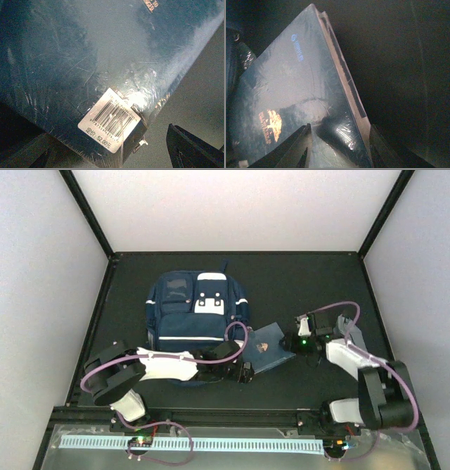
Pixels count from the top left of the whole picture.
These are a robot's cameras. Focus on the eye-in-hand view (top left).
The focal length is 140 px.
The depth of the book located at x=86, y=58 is 82mm.
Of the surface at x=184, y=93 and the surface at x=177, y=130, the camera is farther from the surface at x=184, y=93.
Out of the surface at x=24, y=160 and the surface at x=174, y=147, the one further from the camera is the surface at x=174, y=147.
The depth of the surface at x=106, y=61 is 86mm.
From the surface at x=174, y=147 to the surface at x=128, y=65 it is 57mm.
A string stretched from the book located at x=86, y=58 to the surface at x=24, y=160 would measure 58mm.
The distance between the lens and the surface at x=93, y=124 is 83mm.
